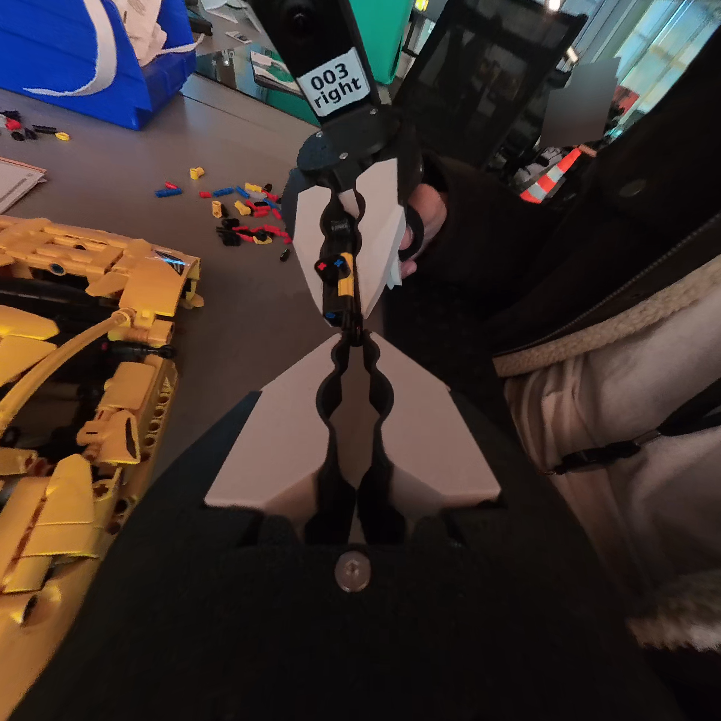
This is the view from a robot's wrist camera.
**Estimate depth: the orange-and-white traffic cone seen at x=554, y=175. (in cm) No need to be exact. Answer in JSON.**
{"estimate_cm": 180}

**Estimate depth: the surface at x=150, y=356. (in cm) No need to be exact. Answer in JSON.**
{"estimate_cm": 15}

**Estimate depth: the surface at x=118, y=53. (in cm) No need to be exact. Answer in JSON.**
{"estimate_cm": 28}

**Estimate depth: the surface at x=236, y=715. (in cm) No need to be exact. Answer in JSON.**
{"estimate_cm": 4}

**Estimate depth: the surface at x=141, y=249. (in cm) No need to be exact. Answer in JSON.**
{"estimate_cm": 18}

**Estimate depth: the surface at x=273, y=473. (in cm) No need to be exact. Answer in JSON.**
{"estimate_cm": 7}

